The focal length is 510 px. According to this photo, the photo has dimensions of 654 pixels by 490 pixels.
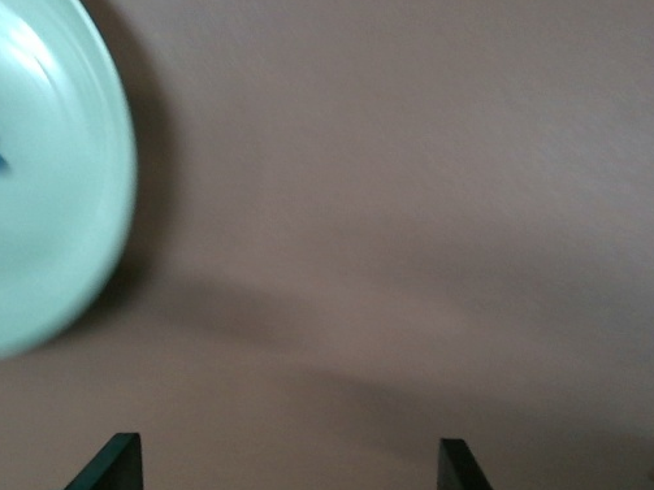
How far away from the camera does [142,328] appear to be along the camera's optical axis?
258 millimetres

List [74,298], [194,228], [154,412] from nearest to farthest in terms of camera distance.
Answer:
1. [74,298]
2. [194,228]
3. [154,412]

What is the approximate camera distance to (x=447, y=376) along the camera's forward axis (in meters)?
0.26

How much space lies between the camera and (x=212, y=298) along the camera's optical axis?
254mm

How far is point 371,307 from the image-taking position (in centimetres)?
25.2

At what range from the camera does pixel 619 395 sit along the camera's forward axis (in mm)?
258

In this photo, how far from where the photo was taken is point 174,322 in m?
0.26

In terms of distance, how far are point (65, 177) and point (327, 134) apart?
0.12 meters

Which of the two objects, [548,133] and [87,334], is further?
[87,334]

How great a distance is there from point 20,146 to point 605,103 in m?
0.27

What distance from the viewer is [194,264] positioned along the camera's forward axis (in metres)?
0.25

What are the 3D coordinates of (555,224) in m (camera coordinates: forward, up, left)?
(0.242, 0.010, -0.109)

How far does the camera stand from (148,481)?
27.5cm

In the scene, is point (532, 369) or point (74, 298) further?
point (532, 369)

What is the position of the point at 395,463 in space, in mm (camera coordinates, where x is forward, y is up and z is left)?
(269, -119, -38)

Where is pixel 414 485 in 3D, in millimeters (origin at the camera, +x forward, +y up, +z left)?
(271, -133, -48)

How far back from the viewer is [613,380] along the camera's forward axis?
0.841ft

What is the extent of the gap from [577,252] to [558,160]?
0.151ft

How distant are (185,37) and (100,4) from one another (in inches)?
1.58

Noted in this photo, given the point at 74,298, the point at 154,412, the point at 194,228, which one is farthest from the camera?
the point at 154,412

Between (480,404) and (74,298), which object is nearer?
(74,298)

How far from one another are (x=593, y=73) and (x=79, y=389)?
0.30 meters

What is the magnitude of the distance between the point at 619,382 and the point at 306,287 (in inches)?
6.67
